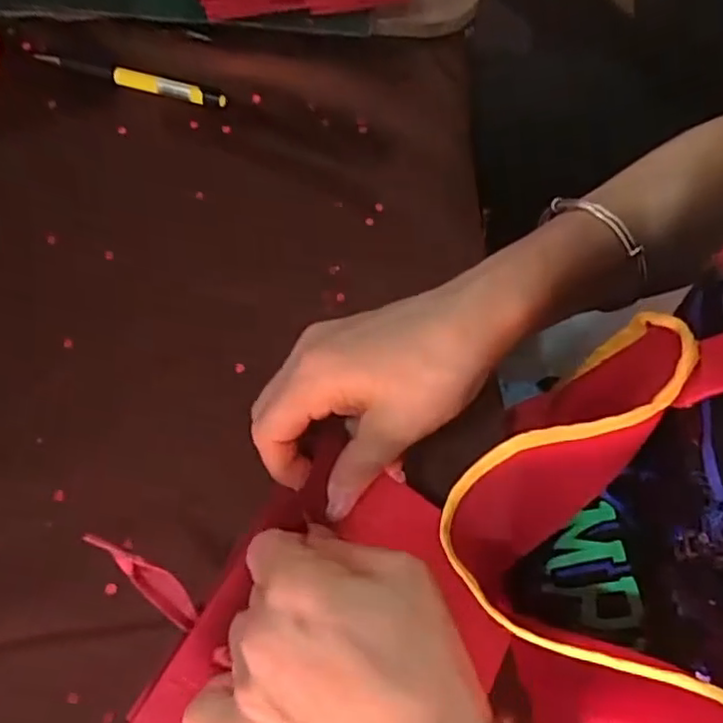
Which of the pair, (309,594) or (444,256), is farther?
(444,256)

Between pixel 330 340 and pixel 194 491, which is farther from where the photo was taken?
pixel 194 491

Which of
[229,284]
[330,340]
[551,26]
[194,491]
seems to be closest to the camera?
[330,340]

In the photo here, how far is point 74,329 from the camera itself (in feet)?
1.190

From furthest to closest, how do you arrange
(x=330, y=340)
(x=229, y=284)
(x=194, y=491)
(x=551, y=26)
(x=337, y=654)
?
(x=551, y=26) → (x=229, y=284) → (x=194, y=491) → (x=330, y=340) → (x=337, y=654)

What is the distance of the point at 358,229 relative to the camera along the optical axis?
393mm

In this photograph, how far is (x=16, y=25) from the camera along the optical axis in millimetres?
442

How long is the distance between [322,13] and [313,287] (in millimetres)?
199

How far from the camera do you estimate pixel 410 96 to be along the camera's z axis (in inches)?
17.58

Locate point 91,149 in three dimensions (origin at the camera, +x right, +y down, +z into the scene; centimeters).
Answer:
(-17.1, -13.4, 40.6)

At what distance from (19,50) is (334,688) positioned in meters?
0.450

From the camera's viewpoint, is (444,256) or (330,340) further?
(444,256)

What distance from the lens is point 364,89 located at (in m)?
0.434

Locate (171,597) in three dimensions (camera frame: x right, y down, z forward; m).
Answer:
(-0.077, 0.096, 0.262)

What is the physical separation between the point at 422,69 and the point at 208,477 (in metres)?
0.316

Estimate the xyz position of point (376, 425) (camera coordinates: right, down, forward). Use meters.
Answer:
(0.006, 0.026, 0.258)

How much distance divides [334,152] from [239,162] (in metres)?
0.061

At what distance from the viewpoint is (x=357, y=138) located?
16.74 inches

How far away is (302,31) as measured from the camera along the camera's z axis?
43.8 centimetres

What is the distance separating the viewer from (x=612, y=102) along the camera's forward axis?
0.566 metres

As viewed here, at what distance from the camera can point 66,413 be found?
1.148 ft

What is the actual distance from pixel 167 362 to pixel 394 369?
0.163 meters

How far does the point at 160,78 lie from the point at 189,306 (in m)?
0.164
